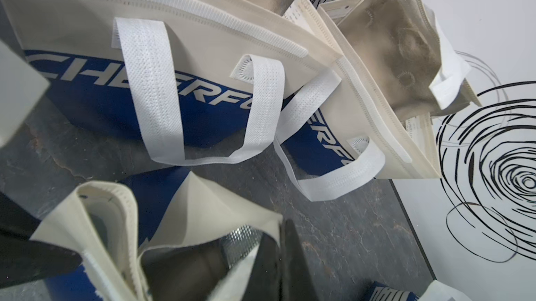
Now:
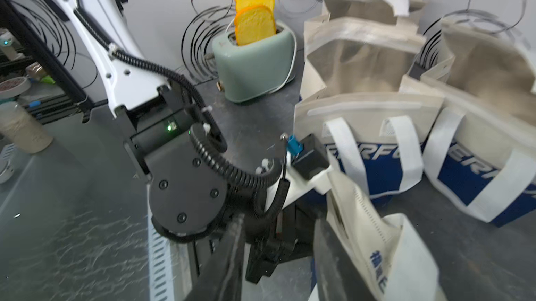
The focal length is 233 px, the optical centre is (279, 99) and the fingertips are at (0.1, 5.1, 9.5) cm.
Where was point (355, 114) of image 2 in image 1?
[195, 27]
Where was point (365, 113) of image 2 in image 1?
[216, 31]
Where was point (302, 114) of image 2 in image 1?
out of view
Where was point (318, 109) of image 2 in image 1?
out of view
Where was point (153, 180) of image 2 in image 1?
out of view
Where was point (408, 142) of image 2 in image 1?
[268, 105]
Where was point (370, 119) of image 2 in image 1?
[222, 45]
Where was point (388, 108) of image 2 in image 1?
[257, 39]
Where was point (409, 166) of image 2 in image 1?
[257, 137]
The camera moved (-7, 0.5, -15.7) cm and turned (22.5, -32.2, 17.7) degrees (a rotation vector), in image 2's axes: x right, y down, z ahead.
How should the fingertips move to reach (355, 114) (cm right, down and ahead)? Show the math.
In image 1: (195, 27)
Lens distortion: small
Corrected for the turn = (195, 27) rotated by (-22.5, 32.2, -17.7) degrees = (328, 130)
Parallax in x = 328 - 355 = -27 px
Pixels from centre = 328 - 279 = 49 px
Depth = (focal length * move right - pixels from centre * move ahead) / parallax = (233 * (-7) - 49 * (-15.7)) / (-27) = (-1631 - (-769.3)) / (-27) = -861.7 / (-27) = 31.9 cm
Right of the camera = (x - centre x) * depth / focal length = (355 - 279) * 31.9 / 233 = 10.4 cm
Down from the camera = (y - centre y) * depth / focal length = (114 - 99) * 31.9 / 233 = 2.1 cm
Offset = (right, down, depth) - fingertips = (10.4, 2.1, 31.9) - (0.1, 5.1, 9.5) = (10.3, -3.0, 22.4) cm
Is that point where the fingertips would close? no
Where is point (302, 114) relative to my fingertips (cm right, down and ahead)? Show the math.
In image 1: out of view, so can't triangulate
Estimated depth ~ 31.0 cm
Right of the camera = (x - centre x) * depth / focal length = (302 - 279) * 31.0 / 233 = 3.1 cm
Down from the camera = (y - centre y) * depth / focal length = (114 - 99) * 31.0 / 233 = 2.0 cm
Offset = (right, down, depth) - fingertips = (3.1, 2.0, 31.0) - (0.1, 5.1, 9.5) = (3.0, -3.1, 21.5) cm
Is that point where the fingertips would close? no
